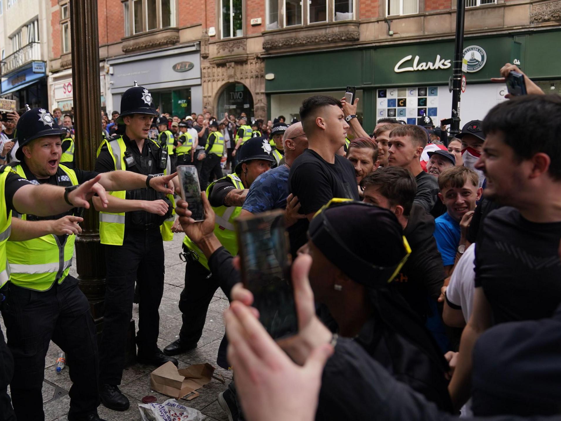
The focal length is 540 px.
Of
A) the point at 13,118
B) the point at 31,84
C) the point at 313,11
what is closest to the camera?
the point at 13,118

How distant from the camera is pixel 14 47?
3981cm

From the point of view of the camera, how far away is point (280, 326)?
3.91 feet

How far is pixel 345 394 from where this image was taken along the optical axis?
3.97 ft

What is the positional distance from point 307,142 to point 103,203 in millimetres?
2048

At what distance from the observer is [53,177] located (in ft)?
11.9

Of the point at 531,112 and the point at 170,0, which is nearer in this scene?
the point at 531,112

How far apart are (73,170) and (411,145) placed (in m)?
2.84

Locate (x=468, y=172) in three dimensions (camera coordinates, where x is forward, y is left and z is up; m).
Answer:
(3.82, -1.30, 0.26)

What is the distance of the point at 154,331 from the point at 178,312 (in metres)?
1.23

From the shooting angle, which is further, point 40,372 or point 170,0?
point 170,0

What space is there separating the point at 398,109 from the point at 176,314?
652 inches

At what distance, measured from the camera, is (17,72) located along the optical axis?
123 ft

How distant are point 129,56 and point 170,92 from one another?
11.7ft

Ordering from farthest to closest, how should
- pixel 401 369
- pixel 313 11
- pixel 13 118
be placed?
1. pixel 313 11
2. pixel 13 118
3. pixel 401 369

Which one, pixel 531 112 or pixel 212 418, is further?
pixel 212 418

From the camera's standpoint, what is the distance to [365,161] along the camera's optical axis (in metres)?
5.16

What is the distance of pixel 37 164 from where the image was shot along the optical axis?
351 cm

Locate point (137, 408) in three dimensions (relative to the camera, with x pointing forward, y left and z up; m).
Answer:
(4.04, 1.09, -1.51)

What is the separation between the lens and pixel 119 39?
94.2 ft

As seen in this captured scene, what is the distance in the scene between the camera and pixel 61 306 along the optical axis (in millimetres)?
3373

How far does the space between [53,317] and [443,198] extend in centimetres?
274

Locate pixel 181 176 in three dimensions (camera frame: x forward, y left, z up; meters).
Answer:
(2.28, 0.42, 0.15)
